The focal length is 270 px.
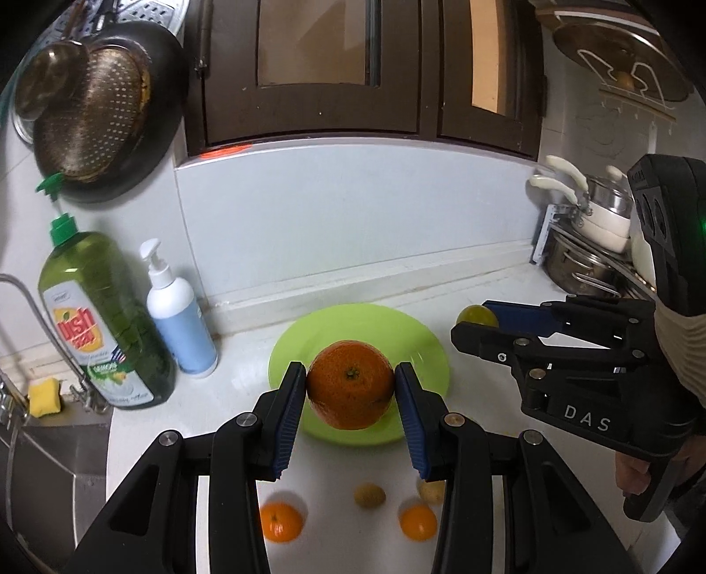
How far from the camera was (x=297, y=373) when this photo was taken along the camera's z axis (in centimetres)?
10.9

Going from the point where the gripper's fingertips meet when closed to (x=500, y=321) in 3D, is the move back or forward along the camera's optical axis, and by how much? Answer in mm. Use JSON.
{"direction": "forward", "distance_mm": 24}

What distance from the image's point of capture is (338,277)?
0.415 m

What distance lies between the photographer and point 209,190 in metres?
0.274

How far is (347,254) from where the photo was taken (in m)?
0.402

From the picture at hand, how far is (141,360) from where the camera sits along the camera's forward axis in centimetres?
23.3

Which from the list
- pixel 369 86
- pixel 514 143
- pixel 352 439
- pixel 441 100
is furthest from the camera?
pixel 514 143

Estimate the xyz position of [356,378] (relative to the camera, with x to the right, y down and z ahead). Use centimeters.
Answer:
(0.3, 3.2, 10.7)

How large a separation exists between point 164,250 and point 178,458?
1.045 ft

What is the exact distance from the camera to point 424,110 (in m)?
0.366

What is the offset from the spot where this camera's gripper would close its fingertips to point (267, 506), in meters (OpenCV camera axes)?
(-0.069, 0.138, 0.039)

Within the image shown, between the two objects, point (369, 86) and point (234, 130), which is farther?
point (369, 86)

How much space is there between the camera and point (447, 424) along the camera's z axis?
0.244ft

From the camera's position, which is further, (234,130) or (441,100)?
(441,100)

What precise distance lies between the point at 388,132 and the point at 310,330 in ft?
1.092

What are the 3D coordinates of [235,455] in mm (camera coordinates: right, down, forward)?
(-31, 42, 60)

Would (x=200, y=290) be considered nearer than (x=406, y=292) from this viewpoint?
Yes

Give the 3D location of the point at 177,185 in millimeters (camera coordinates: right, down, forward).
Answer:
(-204, -135, 252)

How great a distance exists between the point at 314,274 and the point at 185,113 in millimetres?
309

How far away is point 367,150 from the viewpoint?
1.046 ft

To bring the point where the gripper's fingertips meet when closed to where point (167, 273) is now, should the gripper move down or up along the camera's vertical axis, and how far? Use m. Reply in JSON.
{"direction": "up", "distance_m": 0.062}

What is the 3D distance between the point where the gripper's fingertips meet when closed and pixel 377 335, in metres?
0.249

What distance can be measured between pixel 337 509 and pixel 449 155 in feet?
1.582

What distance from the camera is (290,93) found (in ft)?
0.956

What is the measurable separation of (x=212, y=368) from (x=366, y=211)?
30.1 centimetres

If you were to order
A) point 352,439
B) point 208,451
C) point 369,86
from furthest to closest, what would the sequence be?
point 369,86
point 352,439
point 208,451

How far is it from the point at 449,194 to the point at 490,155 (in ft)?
0.450
